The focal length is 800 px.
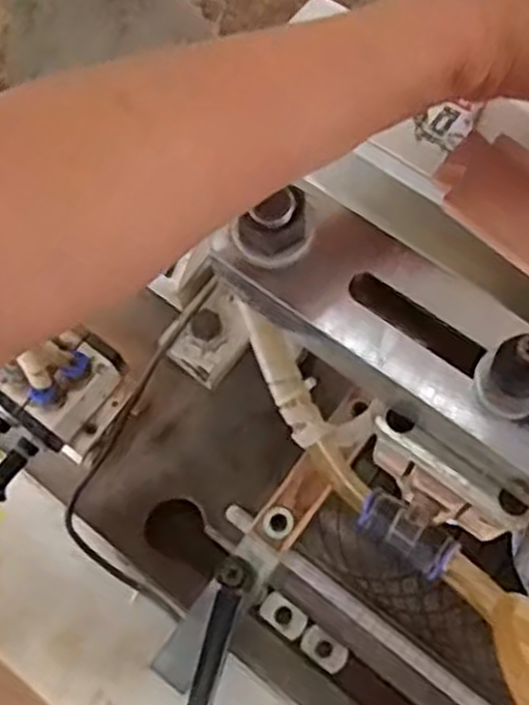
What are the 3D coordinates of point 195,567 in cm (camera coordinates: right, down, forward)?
(-4.1, 12.8, 50.1)

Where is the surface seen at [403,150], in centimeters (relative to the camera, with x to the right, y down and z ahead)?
(6.4, -9.4, 36.3)

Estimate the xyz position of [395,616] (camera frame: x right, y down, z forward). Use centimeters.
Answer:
(7.7, 15.2, 48.1)

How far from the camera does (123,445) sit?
1.713 ft

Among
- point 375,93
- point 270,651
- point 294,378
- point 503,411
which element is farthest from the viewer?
point 270,651

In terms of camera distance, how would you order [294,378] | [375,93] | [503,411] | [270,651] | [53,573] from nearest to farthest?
[375,93]
[503,411]
[294,378]
[270,651]
[53,573]

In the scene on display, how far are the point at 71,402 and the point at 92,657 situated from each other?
158 millimetres

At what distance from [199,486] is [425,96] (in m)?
0.31

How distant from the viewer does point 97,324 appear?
1.658 ft

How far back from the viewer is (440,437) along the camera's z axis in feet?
1.18

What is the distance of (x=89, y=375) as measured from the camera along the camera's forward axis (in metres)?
0.47

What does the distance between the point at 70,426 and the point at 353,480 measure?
7.19 inches

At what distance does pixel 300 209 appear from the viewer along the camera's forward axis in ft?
1.14

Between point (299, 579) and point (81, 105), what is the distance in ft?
1.11

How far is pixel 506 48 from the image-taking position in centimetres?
27.2

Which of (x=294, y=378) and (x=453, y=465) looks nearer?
(x=453, y=465)

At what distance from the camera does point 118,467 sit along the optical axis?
1.709 feet

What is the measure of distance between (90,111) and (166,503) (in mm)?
320

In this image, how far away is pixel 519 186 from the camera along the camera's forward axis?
0.34 metres

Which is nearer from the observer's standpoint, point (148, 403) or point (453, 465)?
point (453, 465)

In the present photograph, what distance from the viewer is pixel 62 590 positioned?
1.717 feet

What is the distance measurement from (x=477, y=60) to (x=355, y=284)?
114mm

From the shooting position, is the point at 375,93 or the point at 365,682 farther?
the point at 365,682
